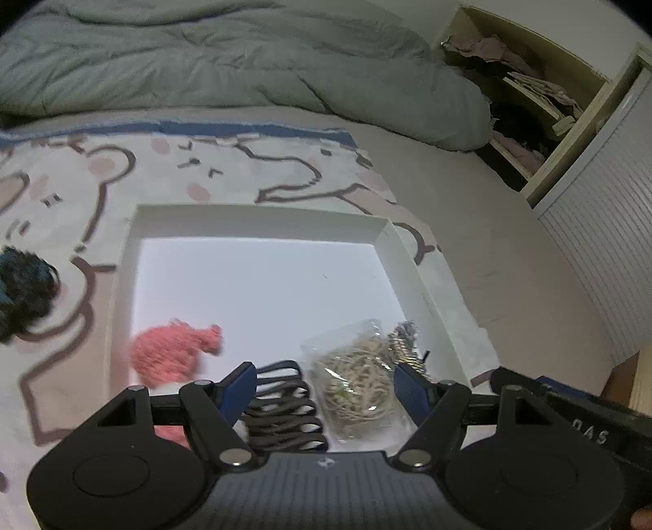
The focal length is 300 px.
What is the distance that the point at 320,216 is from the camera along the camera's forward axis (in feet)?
1.18

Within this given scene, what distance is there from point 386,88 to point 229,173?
634 millimetres

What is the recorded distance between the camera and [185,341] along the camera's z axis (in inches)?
8.35

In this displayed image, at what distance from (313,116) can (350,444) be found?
70.8 cm

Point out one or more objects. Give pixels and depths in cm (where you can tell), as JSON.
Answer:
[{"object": "slatted door", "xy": [603, 245]}, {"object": "bear-print blanket", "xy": [102, 184], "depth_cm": 30.9}, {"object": "dark teal scrunchie", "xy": [25, 294]}, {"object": "rumpled grey duvet", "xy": [245, 61], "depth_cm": 53.1}, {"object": "shallow white box", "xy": [261, 222], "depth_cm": 33.8}]

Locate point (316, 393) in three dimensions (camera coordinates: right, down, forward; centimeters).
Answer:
(-0.8, 8.2, 25.3)

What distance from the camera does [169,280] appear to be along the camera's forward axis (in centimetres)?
28.0

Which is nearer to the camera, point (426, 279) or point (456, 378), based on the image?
point (456, 378)

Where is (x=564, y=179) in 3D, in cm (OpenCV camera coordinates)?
(81.4, -40.4, 74.1)

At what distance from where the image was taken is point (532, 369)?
0.42 m

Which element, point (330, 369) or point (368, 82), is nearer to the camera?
point (330, 369)

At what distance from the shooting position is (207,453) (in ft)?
0.20

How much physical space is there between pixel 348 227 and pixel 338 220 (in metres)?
0.02

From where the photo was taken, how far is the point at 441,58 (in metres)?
1.03

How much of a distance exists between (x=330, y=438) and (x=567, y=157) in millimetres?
1087

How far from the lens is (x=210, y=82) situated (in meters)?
0.51

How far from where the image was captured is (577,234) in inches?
29.20

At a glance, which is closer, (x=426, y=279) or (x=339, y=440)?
(x=339, y=440)
